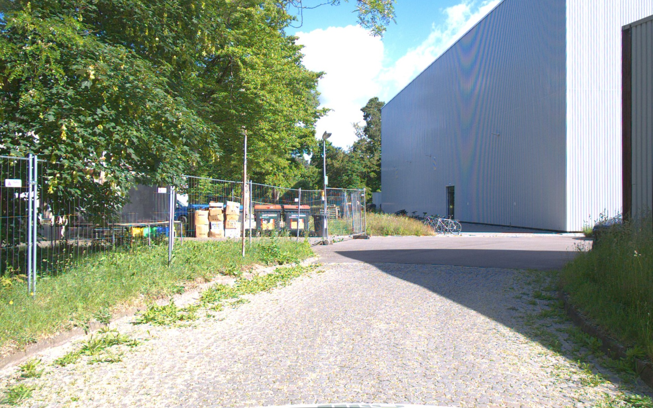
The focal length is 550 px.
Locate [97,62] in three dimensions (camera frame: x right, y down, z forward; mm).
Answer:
(-3508, -1974, 8207)

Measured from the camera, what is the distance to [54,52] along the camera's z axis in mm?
7253

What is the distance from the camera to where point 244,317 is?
730 cm

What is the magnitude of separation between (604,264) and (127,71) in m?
7.91

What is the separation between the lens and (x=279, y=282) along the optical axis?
1069 cm

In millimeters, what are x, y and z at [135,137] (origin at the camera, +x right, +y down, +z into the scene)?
(-2763, -853, 7723)

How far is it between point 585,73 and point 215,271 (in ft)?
82.4

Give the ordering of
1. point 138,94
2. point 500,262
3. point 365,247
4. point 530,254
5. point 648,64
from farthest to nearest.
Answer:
point 365,247, point 530,254, point 500,262, point 648,64, point 138,94

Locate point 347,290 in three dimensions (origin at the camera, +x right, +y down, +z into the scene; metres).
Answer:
(0.28, 1.52, 9.70)

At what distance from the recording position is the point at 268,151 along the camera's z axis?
29956 millimetres

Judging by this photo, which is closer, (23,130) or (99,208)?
(23,130)

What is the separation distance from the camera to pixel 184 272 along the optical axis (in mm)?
9872

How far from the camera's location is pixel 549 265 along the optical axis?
1402 centimetres

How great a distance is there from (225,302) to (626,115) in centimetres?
1102

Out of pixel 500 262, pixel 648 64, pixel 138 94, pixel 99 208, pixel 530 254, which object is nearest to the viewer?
pixel 138 94

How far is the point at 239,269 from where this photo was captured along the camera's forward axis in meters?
11.5

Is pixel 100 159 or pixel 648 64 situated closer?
pixel 100 159

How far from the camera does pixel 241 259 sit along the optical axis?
478 inches

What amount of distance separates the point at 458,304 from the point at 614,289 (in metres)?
2.16

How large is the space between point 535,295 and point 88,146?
24.8 ft

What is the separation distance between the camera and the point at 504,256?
1613 centimetres

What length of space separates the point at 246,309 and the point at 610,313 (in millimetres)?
4843

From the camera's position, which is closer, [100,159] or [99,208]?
[100,159]
